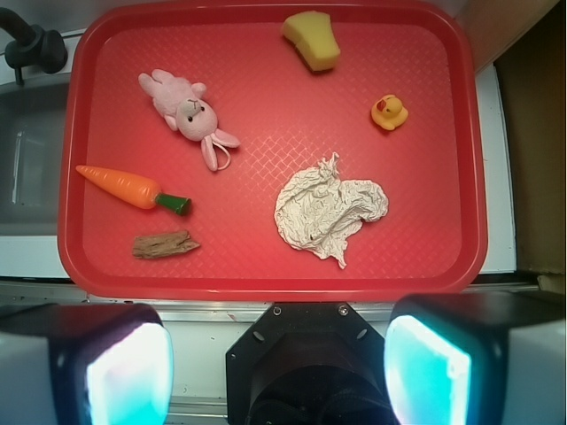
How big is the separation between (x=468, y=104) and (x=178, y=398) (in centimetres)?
41.3

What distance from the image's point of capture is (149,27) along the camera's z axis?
1.030ft

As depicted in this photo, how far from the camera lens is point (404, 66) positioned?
29.4 cm

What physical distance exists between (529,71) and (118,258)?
44.5 centimetres

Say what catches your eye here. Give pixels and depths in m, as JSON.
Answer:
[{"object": "carrot", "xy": [130, 188], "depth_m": 0.276}, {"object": "yellow duck", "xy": [390, 112], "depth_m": 0.272}, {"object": "plush rabbit", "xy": [186, 112], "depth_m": 0.266}, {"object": "crumpled paper", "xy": [326, 211], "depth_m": 0.272}]

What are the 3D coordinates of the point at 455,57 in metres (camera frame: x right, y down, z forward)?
(0.193, -0.165, 0.284)

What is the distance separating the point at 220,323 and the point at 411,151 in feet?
0.840

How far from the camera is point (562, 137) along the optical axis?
0.218 meters

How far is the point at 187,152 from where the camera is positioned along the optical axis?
296 millimetres

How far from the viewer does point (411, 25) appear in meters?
0.296

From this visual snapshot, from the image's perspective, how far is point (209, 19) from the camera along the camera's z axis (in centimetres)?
30.6

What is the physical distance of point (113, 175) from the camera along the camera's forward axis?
0.924ft

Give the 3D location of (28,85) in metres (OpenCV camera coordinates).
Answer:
(-0.296, -0.162, 0.328)

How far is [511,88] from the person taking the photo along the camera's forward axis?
276 millimetres

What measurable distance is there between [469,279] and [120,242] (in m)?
0.344
